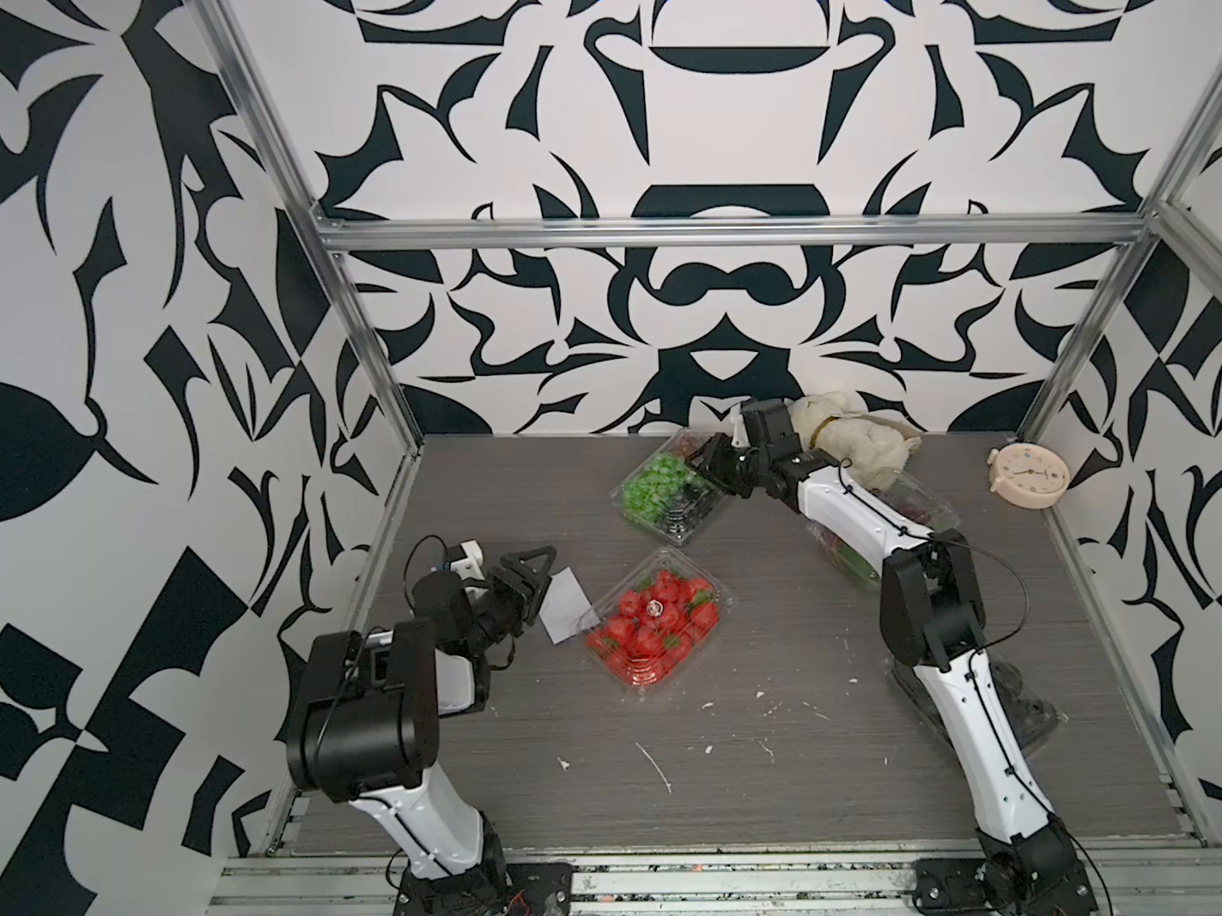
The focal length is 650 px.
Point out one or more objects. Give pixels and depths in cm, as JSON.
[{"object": "strawberry clamshell box", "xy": [668, 615], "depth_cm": 90.7}]
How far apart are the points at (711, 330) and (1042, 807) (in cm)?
81.3
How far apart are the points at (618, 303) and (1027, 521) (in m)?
0.79
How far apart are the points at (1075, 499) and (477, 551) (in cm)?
99.9
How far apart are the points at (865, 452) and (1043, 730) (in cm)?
47.0
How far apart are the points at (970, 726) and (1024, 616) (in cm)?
13.1
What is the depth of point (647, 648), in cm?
89.4
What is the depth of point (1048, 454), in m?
1.17
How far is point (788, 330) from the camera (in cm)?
110.3
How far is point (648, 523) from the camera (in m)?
1.04
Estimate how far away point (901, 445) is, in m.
1.09
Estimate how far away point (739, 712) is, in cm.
90.0
